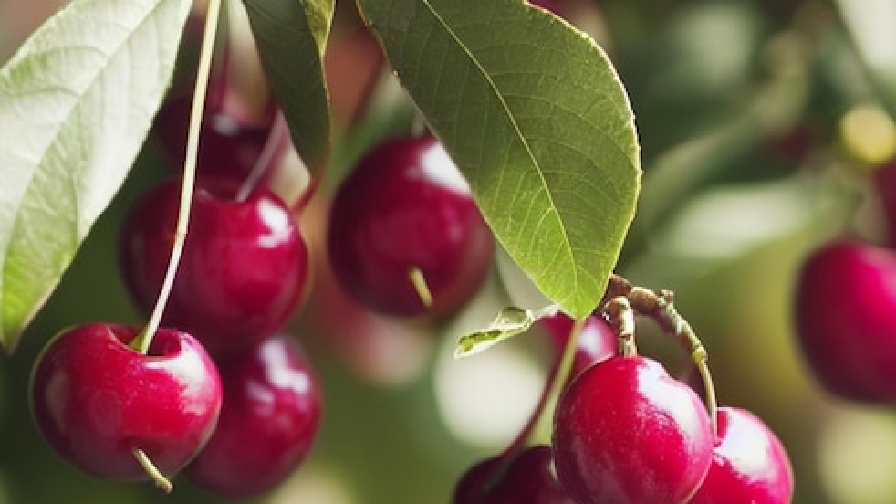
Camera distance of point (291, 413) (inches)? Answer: 13.0 in
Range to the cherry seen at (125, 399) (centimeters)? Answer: 27.5 cm
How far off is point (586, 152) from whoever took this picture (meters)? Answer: 0.275 m
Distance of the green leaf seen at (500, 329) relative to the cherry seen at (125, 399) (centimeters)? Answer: 4.3 cm
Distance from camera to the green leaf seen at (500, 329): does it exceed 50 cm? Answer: no
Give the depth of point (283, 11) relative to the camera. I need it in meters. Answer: 0.284 m
